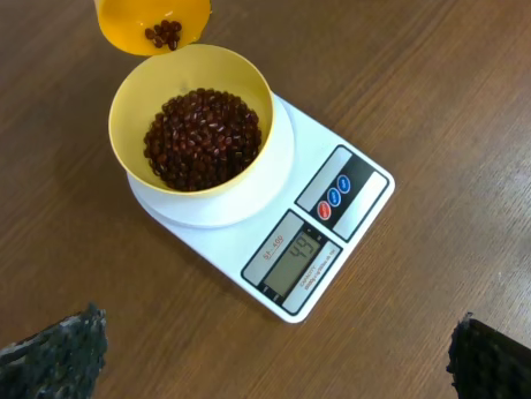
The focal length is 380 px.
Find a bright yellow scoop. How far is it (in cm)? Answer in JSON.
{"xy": [128, 13], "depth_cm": 21.6}
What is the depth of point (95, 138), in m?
0.359
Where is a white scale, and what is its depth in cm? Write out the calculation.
Position in the image: (277, 231)
Opposite edges: (207, 259), (312, 119)
Span in the image = √((312 - 207)² + (259 - 119)²) = 175 px
True span ≈ 15.2 cm
Depth = focal length · true span / span in the image = 380 · 15.2 / 175 = 33.0 cm
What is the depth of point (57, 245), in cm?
32.9
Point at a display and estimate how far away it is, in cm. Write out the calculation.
Position in the image: (302, 249)
Opposite edges: (273, 289), (311, 238)
Span in the image = √((311 - 273)² + (289 - 238)²) = 64 px
True span ≈ 5.1 cm
Depth = focal length · true span / span in the image = 380 · 5.1 / 64 = 30.3 cm
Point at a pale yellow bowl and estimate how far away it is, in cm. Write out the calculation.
Position in the image: (205, 66)
Opposite edges: (110, 111), (271, 129)
Span in the image = √((271 - 110)² + (129 - 111)²) = 162 px
True span ≈ 11.8 cm
Depth = focal length · true span / span in the image = 380 · 11.8 / 162 = 27.7 cm
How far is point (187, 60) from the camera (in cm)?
29.3
